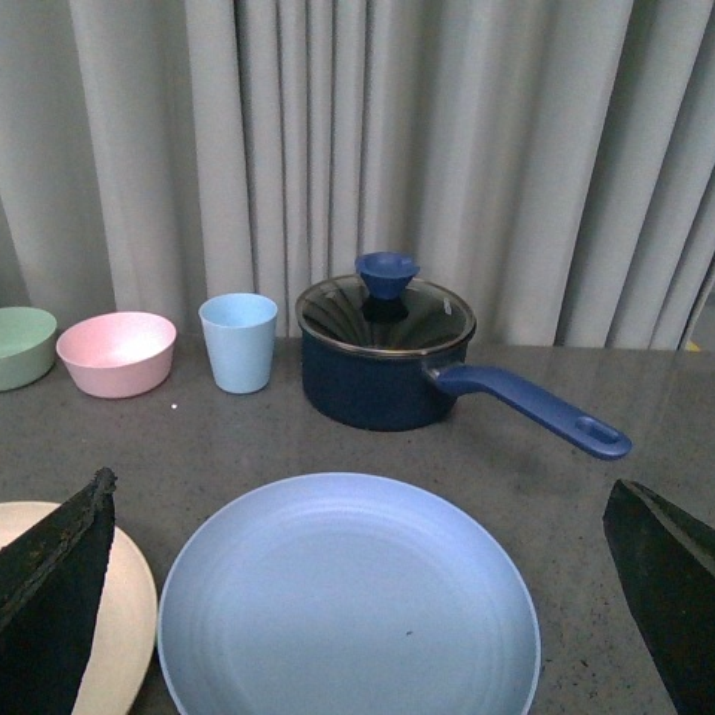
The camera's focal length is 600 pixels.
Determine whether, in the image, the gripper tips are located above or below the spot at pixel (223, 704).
The gripper tips appear above the spot at pixel (223, 704) in the image.
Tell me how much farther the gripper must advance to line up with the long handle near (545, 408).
0.265 m ahead.
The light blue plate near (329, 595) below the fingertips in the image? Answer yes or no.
Yes.
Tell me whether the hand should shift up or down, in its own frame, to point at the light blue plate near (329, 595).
It's down in the gripper's frame.
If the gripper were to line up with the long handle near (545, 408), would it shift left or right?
Right, as far as I can tell.
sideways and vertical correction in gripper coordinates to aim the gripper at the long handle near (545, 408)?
It's 0.158 m right and 0.162 m down.
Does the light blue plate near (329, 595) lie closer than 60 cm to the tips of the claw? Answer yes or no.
Yes
